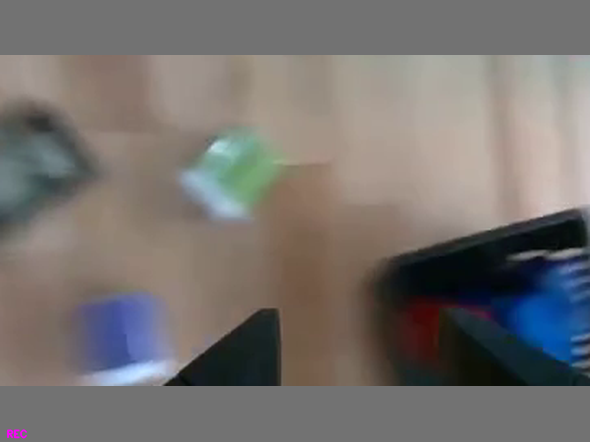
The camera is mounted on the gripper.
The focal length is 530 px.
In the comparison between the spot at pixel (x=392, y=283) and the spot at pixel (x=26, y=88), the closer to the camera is the spot at pixel (x=26, y=88).
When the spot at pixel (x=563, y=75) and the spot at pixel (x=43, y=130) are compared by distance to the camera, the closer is the spot at pixel (x=43, y=130).
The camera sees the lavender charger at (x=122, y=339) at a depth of 8 inches.
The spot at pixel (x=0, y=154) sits 8 inches from the camera.
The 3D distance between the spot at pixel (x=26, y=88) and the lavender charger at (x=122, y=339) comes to 5 inches.
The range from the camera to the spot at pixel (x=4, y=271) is 9 inches.
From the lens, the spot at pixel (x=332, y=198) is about 10 inches away.
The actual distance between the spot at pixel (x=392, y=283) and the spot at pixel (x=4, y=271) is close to 7 inches.
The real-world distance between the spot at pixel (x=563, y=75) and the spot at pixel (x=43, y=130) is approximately 11 inches.
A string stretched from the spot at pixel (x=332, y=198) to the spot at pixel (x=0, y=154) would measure 6 inches.
